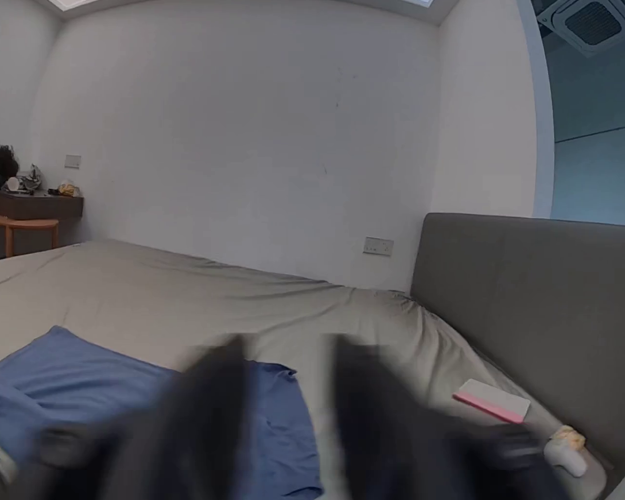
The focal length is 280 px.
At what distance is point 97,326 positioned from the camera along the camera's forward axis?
594mm

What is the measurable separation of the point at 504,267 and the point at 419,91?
124.5 centimetres

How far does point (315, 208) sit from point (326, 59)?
3.074ft

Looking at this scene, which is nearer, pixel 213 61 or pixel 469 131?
pixel 469 131

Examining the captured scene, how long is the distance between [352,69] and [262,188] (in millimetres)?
928

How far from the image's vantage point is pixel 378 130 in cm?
150.0

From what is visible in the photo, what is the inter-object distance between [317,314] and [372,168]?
35.95 inches

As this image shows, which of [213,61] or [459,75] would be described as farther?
[213,61]

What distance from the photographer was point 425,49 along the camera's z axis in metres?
1.428

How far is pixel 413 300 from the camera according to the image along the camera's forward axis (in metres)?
1.487

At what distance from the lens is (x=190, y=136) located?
144.2 centimetres

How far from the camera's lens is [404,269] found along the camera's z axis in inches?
64.32

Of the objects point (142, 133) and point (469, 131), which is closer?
point (469, 131)

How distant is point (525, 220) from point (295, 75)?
1.425 m

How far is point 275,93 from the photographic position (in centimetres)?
143.4

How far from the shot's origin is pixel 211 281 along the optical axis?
1220 millimetres

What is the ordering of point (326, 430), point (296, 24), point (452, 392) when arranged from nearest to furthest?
point (326, 430) < point (452, 392) < point (296, 24)

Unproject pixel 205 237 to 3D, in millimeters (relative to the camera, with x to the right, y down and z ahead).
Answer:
(-631, -64, 1539)

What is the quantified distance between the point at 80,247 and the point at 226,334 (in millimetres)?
1123

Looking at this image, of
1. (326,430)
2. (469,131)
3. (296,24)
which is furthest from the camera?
(296,24)

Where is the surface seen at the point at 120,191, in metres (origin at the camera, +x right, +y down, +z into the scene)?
(-1.245, -0.357, 1.462)

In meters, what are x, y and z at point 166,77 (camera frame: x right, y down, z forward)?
(-0.936, -1.100, 1.364)

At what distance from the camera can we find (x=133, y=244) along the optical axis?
1495 millimetres
